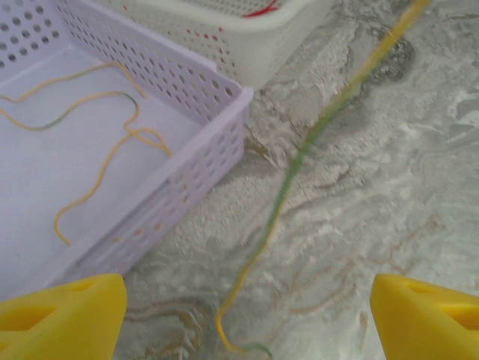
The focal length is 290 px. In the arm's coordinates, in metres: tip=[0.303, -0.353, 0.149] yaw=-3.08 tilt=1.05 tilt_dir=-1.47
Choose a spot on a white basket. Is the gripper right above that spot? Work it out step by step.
White basket: pixel (239, 34)
Going straight down, the gripper lands at: (260, 340)
Error right in the image ≈ -0.007 m
Error up in the image ≈ 0.192 m
Image right, in the arm's axes = (cos(yaw), sin(yaw)) = (cos(-3.08), sin(-3.08)) = (-0.998, -0.062)
Image up, in the arm's axes = (-sin(yaw), cos(yaw)) = (0.062, -0.998)
Move = error right × image right + error up × image up = -0.007 × (-0.998, -0.062) + 0.192 × (0.062, -0.998) = (0.019, -0.191) m
Goal = tip + move = (0.303, -0.353) + (0.019, -0.191) = (0.322, -0.544) m
Distance to move = √(0.019² + (-0.191)²) = 0.192 m
Lined up (within 0.02 m)? 0.192 ≥ 0.02, so no
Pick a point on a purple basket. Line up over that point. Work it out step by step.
Purple basket: pixel (202, 161)
Going straight down, the gripper lands at: (260, 340)
Error right in the image ≈ -0.037 m
Error up in the image ≈ 0.110 m
Image right, in the arm's axes = (cos(yaw), sin(yaw)) = (cos(-3.08), sin(-3.08)) = (-0.998, -0.062)
Image up, in the arm's axes = (-sin(yaw), cos(yaw)) = (0.062, -0.998)
Move = error right × image right + error up × image up = -0.037 × (-0.998, -0.062) + 0.110 × (0.062, -0.998) = (0.044, -0.107) m
Goal = tip + move = (0.303, -0.353) + (0.044, -0.107) = (0.347, -0.460) m
Distance to move = √(0.044² + (-0.107)²) = 0.116 m
Lined up to begin with (within 0.02 m)? 0.116 ≥ 0.02, so no
